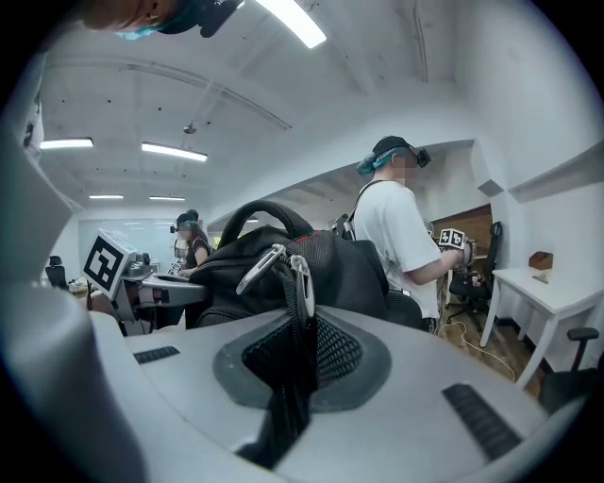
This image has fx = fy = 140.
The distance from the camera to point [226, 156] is 3.36 meters.
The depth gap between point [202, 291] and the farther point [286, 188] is 2.48 meters.
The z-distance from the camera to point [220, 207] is 4.62 meters.
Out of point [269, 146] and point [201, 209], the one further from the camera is point [201, 209].
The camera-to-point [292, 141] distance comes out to 2.44 meters.
